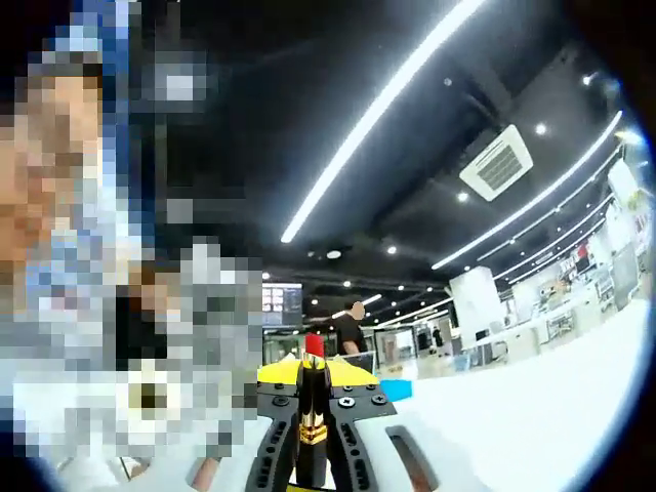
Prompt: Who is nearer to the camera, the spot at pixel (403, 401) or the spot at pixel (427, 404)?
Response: The spot at pixel (427, 404).

